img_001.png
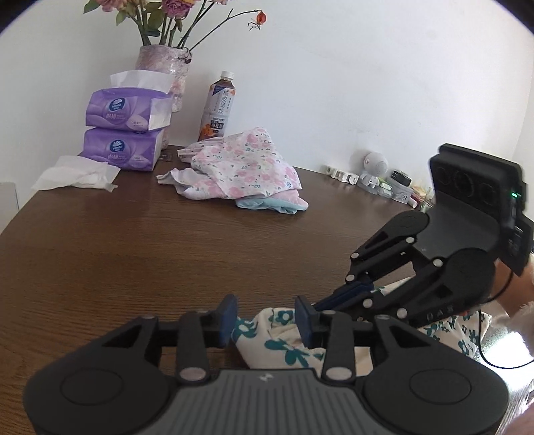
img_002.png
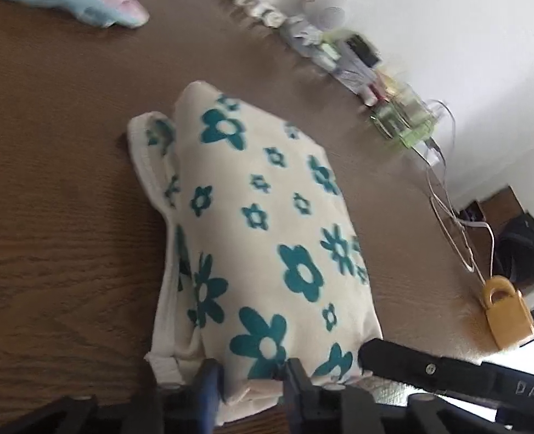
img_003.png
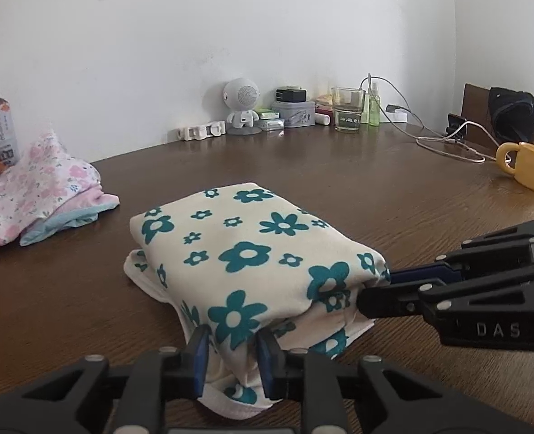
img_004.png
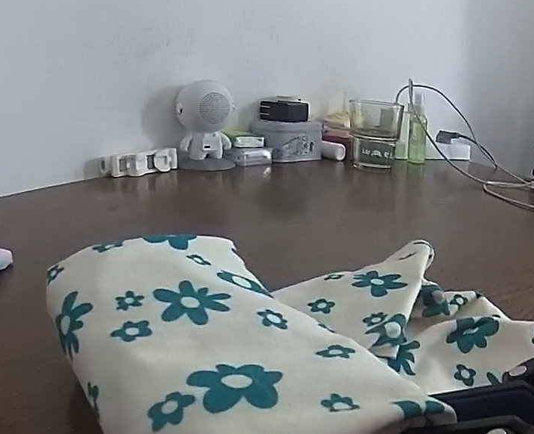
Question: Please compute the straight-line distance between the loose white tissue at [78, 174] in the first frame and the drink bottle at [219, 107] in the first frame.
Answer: Best guess: 349 millimetres.

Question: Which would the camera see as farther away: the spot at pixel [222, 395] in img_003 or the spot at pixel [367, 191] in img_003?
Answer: Looks like the spot at pixel [367, 191] in img_003.

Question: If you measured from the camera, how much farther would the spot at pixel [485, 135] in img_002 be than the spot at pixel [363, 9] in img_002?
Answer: Something like 550 millimetres.

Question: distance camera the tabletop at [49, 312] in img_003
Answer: Close to 224 millimetres.

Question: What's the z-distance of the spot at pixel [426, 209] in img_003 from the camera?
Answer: Estimated at 402 millimetres.

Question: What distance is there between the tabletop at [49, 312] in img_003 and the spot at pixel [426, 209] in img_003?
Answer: I'd say 432 millimetres.

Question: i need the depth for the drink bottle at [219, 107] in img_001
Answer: The depth is 508 millimetres.

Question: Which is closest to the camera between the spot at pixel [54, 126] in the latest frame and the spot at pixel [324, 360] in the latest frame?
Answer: The spot at pixel [324, 360] in the latest frame is the nearer one.

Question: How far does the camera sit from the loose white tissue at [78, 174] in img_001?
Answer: Approximately 295 millimetres.

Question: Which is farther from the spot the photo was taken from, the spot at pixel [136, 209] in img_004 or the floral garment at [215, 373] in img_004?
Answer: I'd go with the spot at pixel [136, 209] in img_004.

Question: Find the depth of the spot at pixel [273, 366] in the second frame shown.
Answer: It's roughly 152 millimetres from the lens.

